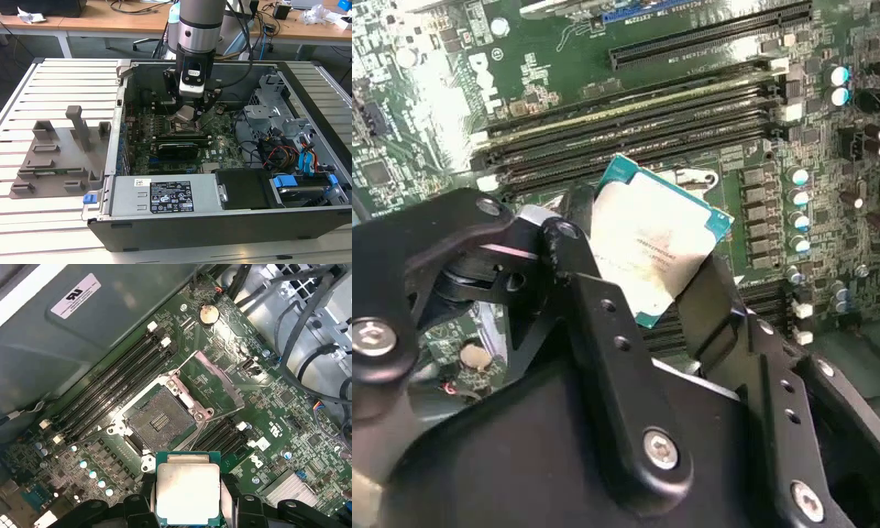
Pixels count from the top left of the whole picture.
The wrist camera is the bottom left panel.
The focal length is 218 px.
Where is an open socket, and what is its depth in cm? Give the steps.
Location: (160, 420)
Opposite edges: (137, 394), (174, 437)
Size in the image = sqrt((174 - 137)**2 + (437 - 394)**2) = 57 px
Physical size ~ 6.2 cm
Depth = focal length * physical size / size in the image = 218 * 6.2 / 57 = 23.7 cm
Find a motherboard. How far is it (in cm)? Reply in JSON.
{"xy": [285, 424], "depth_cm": 24.2}
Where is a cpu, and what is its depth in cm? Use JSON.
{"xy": [188, 486], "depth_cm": 14.3}
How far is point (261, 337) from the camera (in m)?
0.231
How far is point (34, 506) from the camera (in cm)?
23.2
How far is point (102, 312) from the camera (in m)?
0.157
